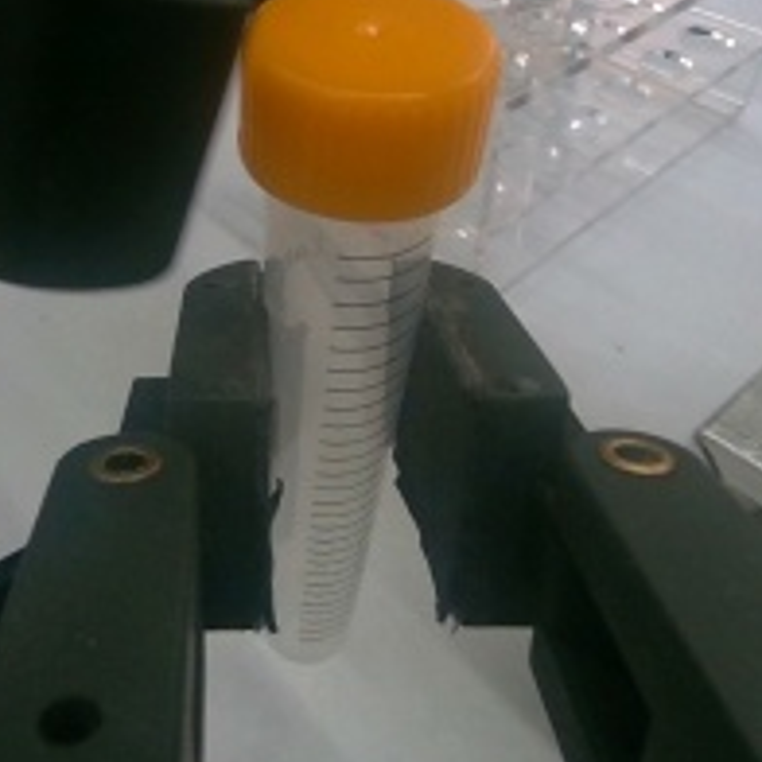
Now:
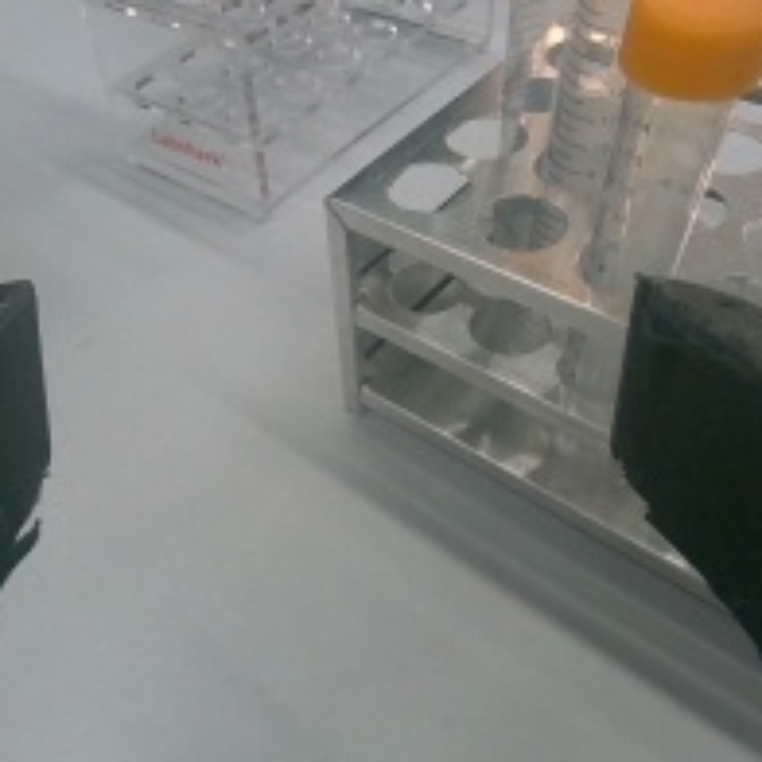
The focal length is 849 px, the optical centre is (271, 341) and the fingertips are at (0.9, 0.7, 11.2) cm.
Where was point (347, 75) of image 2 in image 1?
[593, 155]
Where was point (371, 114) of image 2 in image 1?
[607, 196]
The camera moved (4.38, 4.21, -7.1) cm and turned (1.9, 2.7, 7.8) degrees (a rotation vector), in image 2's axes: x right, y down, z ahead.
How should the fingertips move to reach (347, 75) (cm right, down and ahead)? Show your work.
Same point in image 1: (593, 155)
Lens distortion: small
Corrected for the turn = (593, 155) rotated by (-1.9, -2.7, -7.8) degrees = (520, 149)
Parallax in x = 520 - 347 = 173 px
Pixels from centre = 520 - 271 = 249 px
Depth = (focal length · move right - pixels from centre · move ahead) / parallax = (849 · 4.38 - 249 · (-7.1)) / 173 = (3718.62 - (-1767.9)) / 173 = 5486.52 / 173 = 31.7 cm
Right of the camera = (x - centre x) · depth / focal length = (347 - 271) · 31.7 / 849 = 2.8 cm
Down from the camera = (y - centre y) · depth / focal length = (75 - 341) · 31.7 / 849 = -9.9 cm
Offset = (right, down, depth) - fingertips = (2.8, -9.9, 31.7) - (0.9, 0.7, 11.2) = (1.9, -10.6, 20.5) cm
If I closed now, would that point be between the fingertips? no
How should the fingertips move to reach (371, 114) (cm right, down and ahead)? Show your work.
Same point in image 1: (607, 196)
Lens distortion: small
Corrected for the turn = (607, 196) rotated by (-1.9, -2.7, -7.8) degrees = (540, 186)
Parallax in x = 540 - 371 = 169 px
Pixels from centre = 540 - 271 = 269 px
Depth = (focal length · move right - pixels from centre · move ahead) / parallax = (849 · 4.38 - 269 · (-7.1)) / 169 = (3718.62 - (-1909.9)) / 169 = 5628.52 / 169 = 33.3 cm
Right of the camera = (x - centre x) · depth / focal length = (371 - 271) · 33.3 / 849 = 3.9 cm
Down from the camera = (y - centre y) · depth / focal length = (114 - 341) · 33.3 / 849 = -8.9 cm
Offset = (right, down, depth) - fingertips = (3.9, -8.9, 33.3) - (0.9, 0.7, 11.2) = (3.0, -9.6, 22.1) cm
If I closed now, would that point be between the fingertips? no
